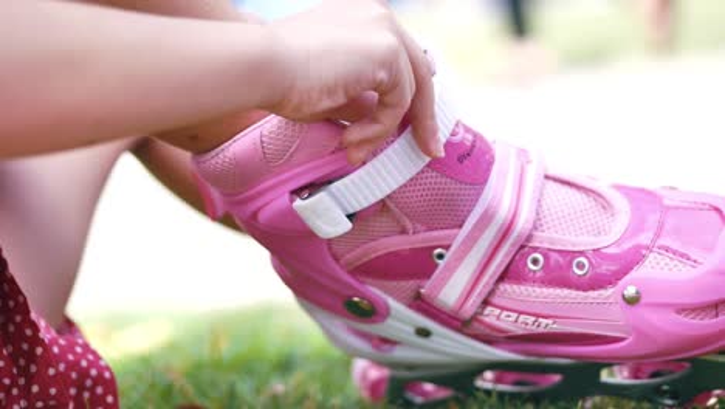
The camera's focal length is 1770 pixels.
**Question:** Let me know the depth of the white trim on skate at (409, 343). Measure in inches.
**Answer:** 39.2

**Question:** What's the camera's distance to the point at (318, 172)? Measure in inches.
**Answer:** 36.2

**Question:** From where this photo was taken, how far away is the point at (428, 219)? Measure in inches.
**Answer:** 37.7

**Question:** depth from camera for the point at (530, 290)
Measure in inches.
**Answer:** 37.9

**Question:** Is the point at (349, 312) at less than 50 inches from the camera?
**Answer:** yes

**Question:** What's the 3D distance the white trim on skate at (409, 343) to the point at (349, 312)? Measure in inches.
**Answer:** 1.5

